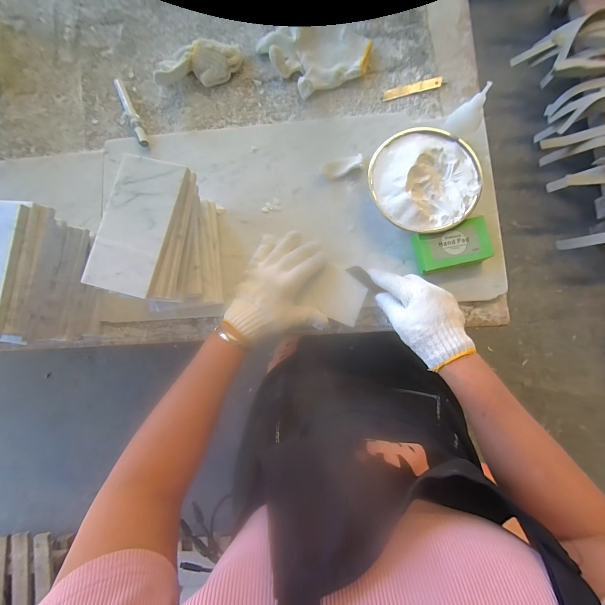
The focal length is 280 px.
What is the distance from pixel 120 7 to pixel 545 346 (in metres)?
1.726

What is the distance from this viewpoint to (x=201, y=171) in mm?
453

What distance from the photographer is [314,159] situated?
440 mm

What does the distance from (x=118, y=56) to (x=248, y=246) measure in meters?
0.419

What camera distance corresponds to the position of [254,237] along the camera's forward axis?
436 mm

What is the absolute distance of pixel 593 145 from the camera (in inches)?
41.30

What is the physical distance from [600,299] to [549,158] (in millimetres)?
639

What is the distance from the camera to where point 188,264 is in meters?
0.354

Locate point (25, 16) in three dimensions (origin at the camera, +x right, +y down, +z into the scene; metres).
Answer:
(-0.501, -0.517, 0.515)

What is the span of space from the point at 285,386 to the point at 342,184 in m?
0.343

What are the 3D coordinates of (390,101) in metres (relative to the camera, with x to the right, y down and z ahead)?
(0.141, -0.322, 0.456)

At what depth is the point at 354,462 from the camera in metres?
0.235

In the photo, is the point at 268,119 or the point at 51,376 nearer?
the point at 268,119

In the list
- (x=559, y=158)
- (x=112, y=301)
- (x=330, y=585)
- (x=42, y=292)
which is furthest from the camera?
(x=559, y=158)

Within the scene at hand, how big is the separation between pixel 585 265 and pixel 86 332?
1746mm

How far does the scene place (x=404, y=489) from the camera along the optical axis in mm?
232

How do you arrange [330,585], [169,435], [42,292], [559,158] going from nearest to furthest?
[330,585], [169,435], [42,292], [559,158]

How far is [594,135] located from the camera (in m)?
1.037

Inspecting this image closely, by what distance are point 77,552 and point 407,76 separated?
70.8cm

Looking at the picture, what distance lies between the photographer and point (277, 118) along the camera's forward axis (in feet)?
1.530

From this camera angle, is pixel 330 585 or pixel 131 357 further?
pixel 131 357

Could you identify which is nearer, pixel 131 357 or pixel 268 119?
pixel 268 119

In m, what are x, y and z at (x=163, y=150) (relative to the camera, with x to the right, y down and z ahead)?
(-0.222, -0.242, 0.455)
